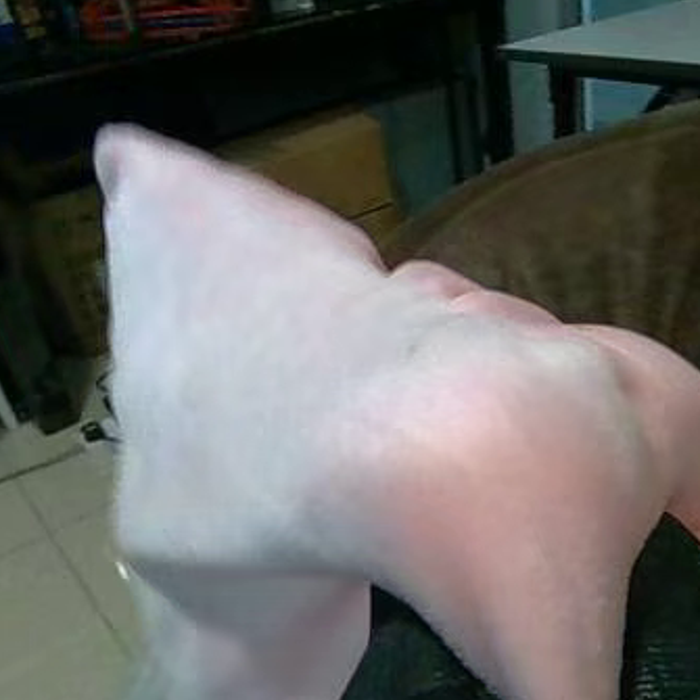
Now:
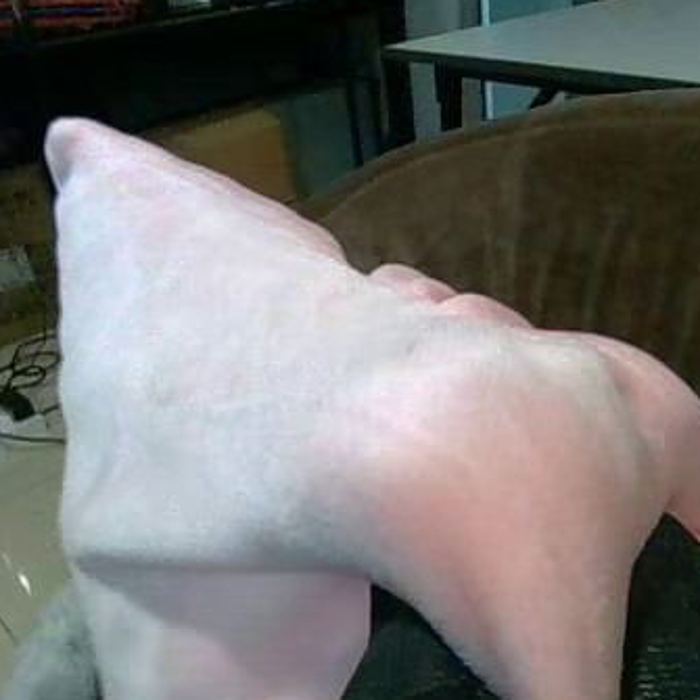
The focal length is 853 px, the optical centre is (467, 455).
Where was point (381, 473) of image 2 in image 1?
moved
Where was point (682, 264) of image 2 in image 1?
out of view
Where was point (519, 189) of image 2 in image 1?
[650, 195]
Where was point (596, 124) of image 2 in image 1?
out of view
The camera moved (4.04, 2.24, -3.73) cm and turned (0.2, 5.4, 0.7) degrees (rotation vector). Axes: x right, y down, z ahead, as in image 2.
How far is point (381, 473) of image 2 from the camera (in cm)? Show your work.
In image 1: it moved, so can't triangulate
Estimated depth ~ 6.4 cm
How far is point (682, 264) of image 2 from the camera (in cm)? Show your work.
In image 1: out of view, so can't triangulate
Estimated depth ~ 74.5 cm
